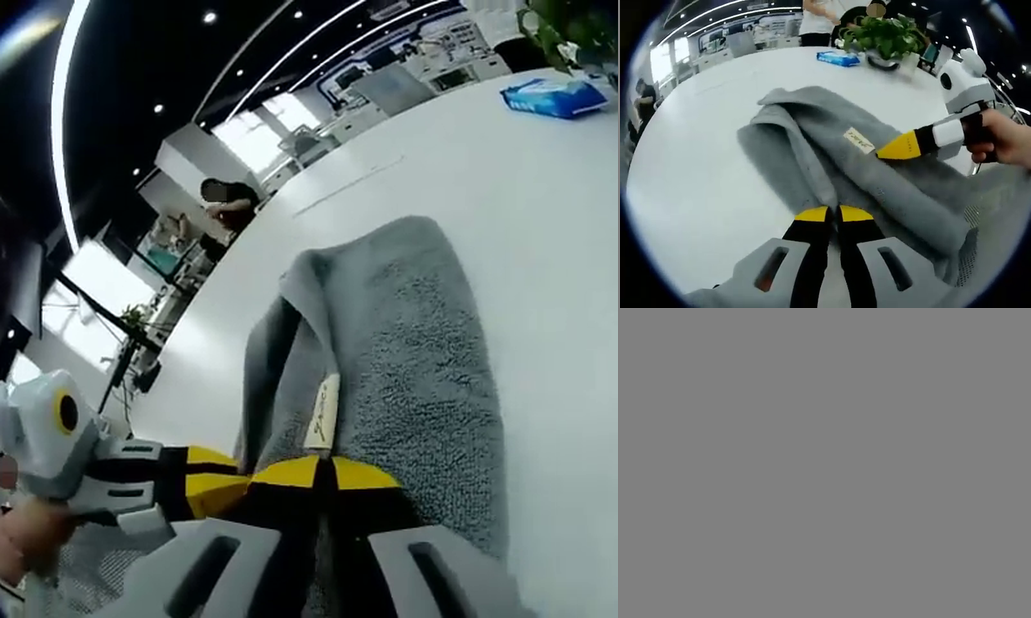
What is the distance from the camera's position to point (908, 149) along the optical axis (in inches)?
4.67

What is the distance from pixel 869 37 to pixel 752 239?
2.235ft

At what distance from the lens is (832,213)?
0.363ft

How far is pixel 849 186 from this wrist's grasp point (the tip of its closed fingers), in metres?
0.027

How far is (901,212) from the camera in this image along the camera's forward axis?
0.343 feet

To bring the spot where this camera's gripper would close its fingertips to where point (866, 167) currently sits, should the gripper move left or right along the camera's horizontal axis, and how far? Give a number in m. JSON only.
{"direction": "right", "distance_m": 0.039}

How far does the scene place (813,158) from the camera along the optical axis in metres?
0.136

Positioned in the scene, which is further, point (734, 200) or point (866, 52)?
point (866, 52)

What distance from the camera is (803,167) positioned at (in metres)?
0.135

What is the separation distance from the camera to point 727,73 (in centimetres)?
38.2

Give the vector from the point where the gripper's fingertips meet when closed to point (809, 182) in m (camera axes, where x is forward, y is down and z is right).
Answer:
(0.004, -0.018, -0.018)

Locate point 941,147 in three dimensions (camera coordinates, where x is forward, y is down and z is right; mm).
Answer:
(102, -2, 110)

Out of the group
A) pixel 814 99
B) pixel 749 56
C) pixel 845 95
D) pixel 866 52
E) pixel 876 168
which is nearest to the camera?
pixel 876 168

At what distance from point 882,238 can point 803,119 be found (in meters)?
0.156

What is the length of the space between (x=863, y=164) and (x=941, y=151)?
0.287ft

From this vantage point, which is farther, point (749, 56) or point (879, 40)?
point (749, 56)

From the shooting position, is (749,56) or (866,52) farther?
(749,56)

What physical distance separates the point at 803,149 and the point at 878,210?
97 millimetres

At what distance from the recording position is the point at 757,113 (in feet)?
0.688

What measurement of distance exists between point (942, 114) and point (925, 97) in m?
0.113

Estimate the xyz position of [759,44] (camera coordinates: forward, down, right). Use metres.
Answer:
(1.870, -2.166, -1.458)

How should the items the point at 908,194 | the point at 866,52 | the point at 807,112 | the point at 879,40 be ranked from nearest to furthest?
1. the point at 908,194
2. the point at 807,112
3. the point at 879,40
4. the point at 866,52

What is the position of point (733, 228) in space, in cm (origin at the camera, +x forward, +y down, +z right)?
(9.3, 7.9, -9.7)

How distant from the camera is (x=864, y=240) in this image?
0.062 meters

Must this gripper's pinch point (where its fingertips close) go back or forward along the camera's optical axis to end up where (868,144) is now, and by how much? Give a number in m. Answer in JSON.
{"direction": "forward", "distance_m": 0.031}

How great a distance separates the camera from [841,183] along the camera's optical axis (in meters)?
0.134

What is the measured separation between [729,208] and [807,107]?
0.519ft
